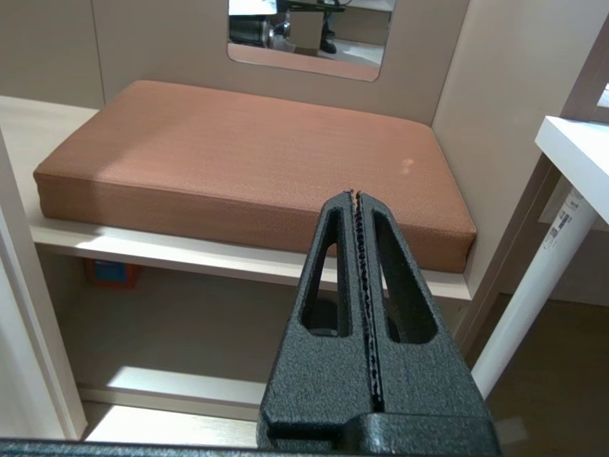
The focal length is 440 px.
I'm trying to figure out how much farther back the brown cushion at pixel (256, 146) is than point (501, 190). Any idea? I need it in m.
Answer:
0.162
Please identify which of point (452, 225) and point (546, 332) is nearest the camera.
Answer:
point (452, 225)
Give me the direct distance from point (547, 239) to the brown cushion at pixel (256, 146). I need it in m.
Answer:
0.490
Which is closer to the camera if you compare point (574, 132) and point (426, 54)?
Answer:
point (574, 132)
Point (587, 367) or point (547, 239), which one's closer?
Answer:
point (547, 239)
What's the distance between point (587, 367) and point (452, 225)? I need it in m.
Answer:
0.748
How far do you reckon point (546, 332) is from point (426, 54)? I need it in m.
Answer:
0.802
